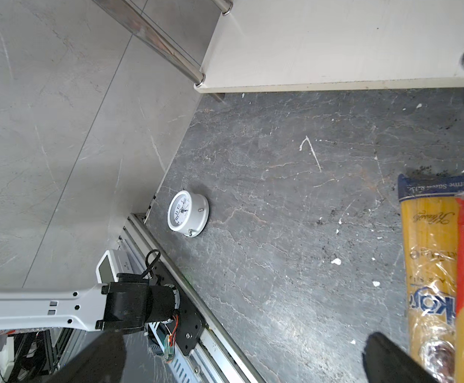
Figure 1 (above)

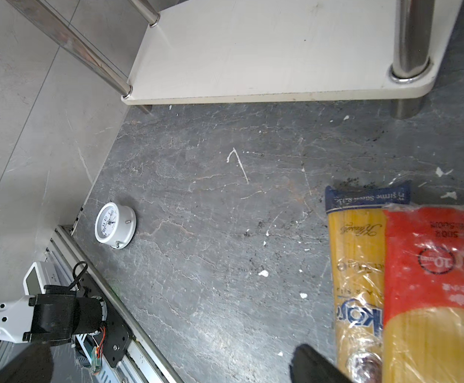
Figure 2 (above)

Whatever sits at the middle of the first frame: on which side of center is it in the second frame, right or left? left
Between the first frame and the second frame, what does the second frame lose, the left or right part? left
